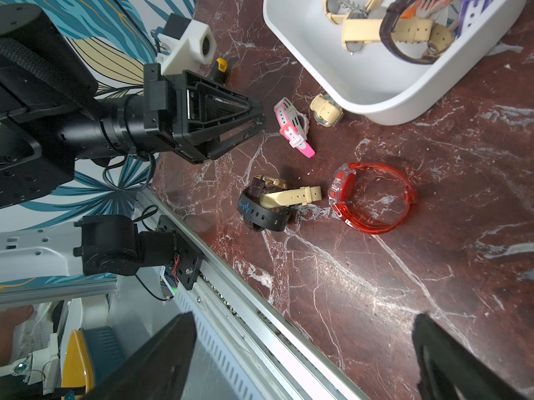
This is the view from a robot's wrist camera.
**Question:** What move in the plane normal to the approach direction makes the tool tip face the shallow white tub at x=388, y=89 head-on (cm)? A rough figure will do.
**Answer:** 9cm to the right and 8cm up.

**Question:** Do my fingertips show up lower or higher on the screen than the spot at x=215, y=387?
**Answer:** Higher.

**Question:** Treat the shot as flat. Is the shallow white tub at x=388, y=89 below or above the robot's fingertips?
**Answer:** Above.

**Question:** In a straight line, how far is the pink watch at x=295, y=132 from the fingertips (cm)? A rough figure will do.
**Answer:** 21cm.

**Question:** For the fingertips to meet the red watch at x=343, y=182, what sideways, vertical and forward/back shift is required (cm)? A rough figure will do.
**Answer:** 4cm to the right, 0cm up and 14cm forward.

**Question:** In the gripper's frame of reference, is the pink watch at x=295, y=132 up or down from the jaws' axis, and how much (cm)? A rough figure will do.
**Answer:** 3cm up.

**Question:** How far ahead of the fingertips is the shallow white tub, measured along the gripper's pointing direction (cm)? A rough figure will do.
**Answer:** 19cm.

